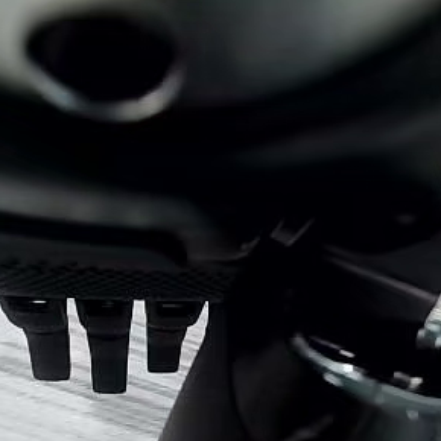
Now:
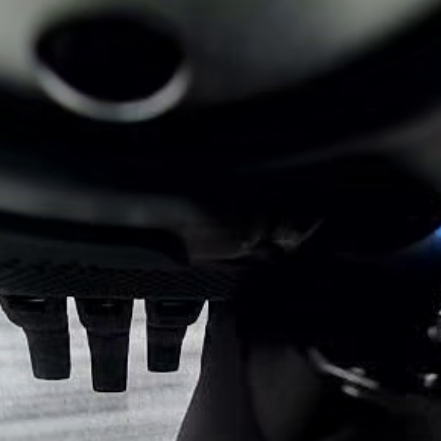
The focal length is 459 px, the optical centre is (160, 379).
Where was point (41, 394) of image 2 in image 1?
hidden
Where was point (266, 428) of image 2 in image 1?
on the gripper
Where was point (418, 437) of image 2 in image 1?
on the gripper
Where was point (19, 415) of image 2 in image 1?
hidden
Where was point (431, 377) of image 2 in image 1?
on the gripper
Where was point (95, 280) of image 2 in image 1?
on the gripper
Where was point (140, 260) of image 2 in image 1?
on the gripper
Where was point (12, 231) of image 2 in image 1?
on the gripper
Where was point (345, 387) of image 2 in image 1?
on the gripper
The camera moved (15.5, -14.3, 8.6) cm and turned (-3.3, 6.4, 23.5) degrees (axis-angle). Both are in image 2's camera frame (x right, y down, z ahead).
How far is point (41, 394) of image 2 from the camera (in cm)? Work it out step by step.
Match in image 1: hidden, so can't triangulate
Depth ≈ 58.8 cm
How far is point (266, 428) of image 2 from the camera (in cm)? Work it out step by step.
Match in image 1: it moves with the camera, so can't triangulate
Depth ≈ 7.3 cm
